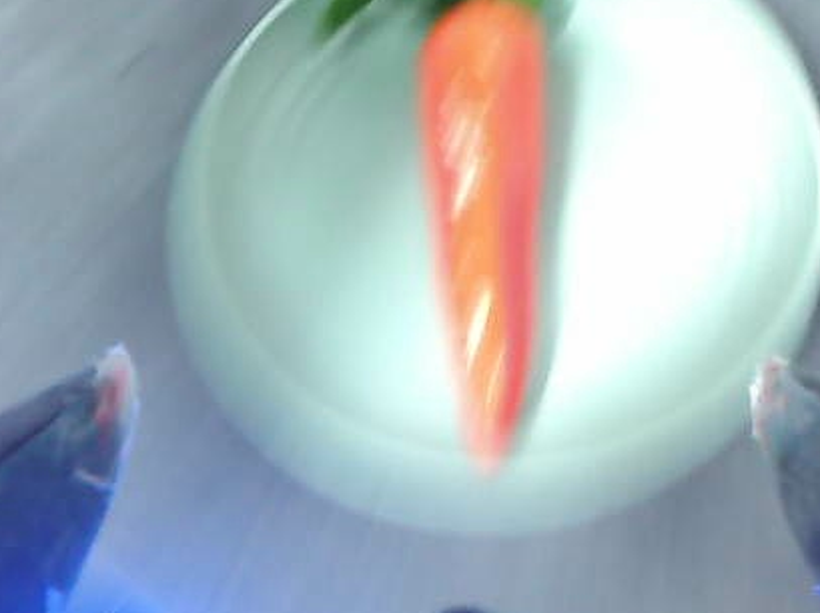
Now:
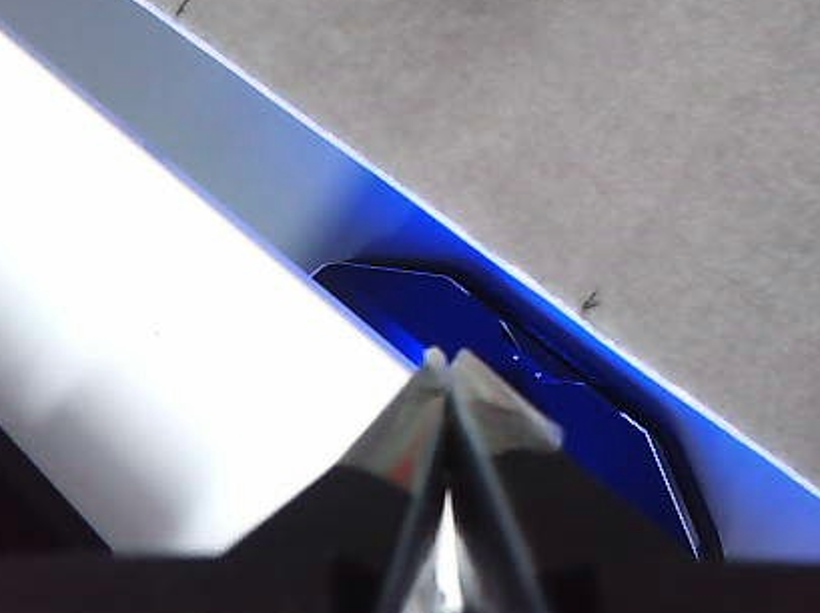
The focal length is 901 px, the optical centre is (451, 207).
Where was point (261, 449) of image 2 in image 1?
out of view
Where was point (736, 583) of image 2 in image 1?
on the gripper
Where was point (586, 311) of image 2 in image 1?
out of view
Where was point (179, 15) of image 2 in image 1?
out of view
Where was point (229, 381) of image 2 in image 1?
out of view
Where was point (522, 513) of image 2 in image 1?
on the gripper
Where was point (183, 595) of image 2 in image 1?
on the gripper
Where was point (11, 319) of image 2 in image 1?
out of view
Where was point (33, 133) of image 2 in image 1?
out of view
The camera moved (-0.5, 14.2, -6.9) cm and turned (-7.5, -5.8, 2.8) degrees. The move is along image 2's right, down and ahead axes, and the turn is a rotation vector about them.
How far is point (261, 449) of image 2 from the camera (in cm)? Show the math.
In image 1: out of view, so can't triangulate
Depth by eye ≈ 35.4 cm
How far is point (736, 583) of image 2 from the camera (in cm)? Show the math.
In image 1: it moves with the camera, so can't triangulate
Depth by eye ≈ 5.7 cm
